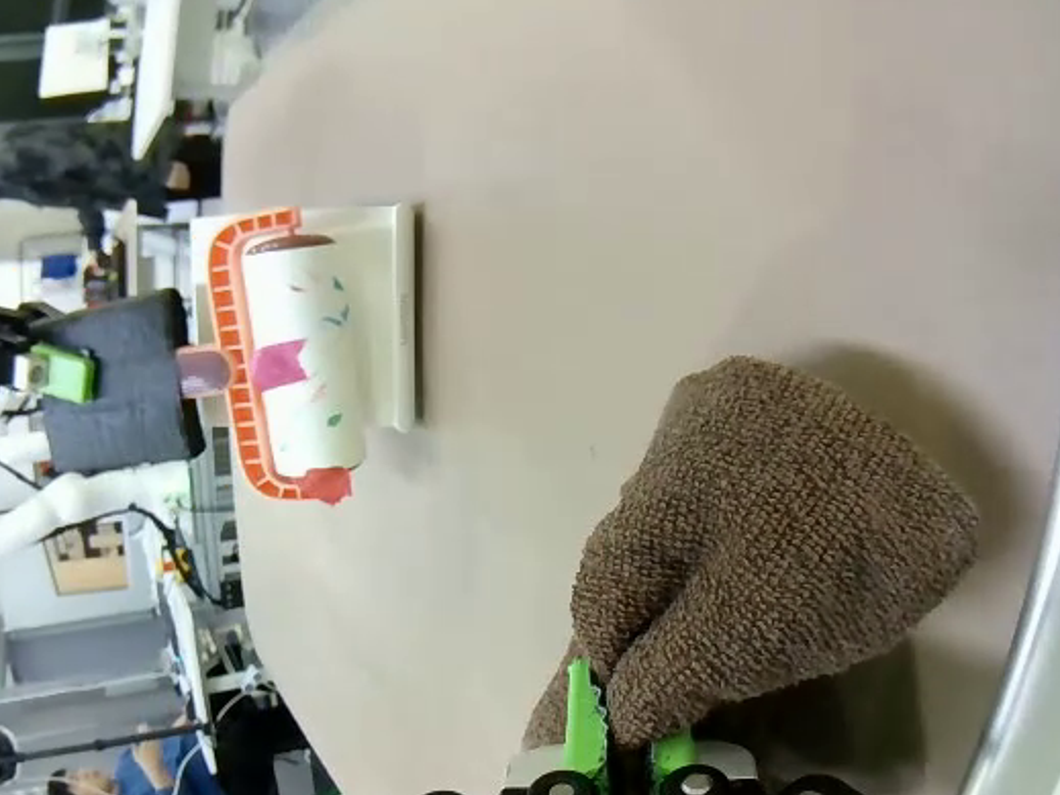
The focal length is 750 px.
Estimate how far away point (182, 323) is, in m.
0.32
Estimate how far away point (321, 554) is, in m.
0.52
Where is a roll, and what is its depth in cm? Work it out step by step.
Position in the image: (307, 375)
Edge pixels: (288, 238), (317, 469)
Size in pixels = √((317 − 288)² + (469 − 238)²) = 233 px
Actual size ≈ 9.9 cm
Depth = focal length × actual size / size in pixels = 750 × 9.9 / 233 = 31.9 cm
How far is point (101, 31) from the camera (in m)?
3.40
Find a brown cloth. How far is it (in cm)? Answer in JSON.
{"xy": [783, 534], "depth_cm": 10.8}
